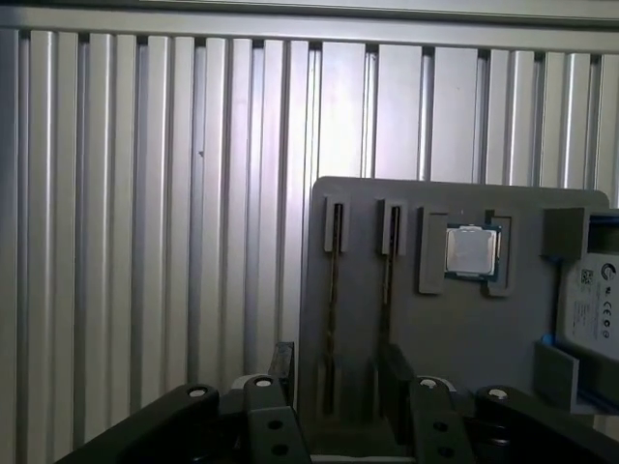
Measured across, the square processor comes to 1.3 in.
